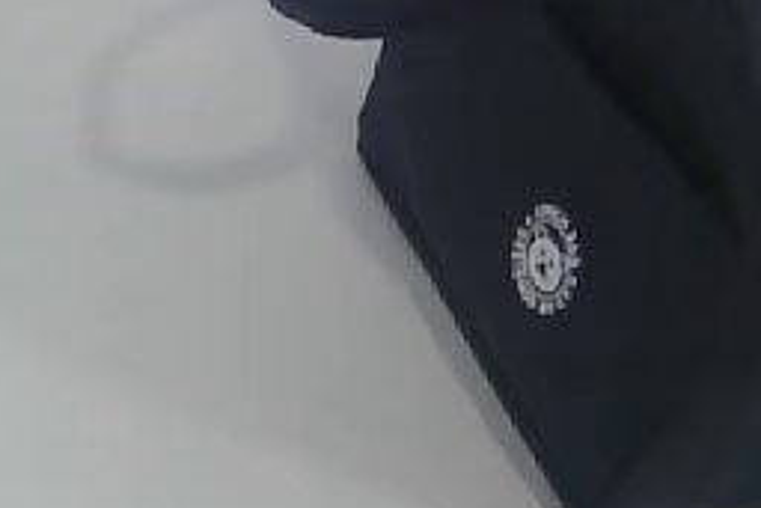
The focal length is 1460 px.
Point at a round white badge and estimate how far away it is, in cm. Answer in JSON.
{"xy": [548, 256], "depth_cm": 47.6}
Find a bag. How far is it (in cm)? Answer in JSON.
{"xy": [738, 28], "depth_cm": 37.4}
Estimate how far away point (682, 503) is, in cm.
46.8
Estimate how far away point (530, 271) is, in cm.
48.8
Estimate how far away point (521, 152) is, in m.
0.48
